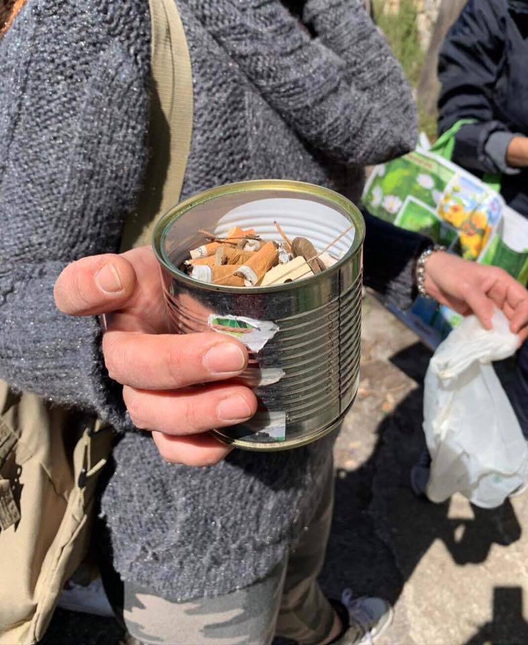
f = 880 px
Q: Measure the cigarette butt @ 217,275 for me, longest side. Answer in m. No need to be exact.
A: The maximum extent of the cigarette butt @ 217,275 is roughly 0.03 metres.
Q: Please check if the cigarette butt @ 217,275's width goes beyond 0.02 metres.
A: nope
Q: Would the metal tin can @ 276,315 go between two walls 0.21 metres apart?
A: yep
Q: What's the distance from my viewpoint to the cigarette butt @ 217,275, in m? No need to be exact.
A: From the look of it, the cigarette butt @ 217,275 is 0.45 metres from the camera.
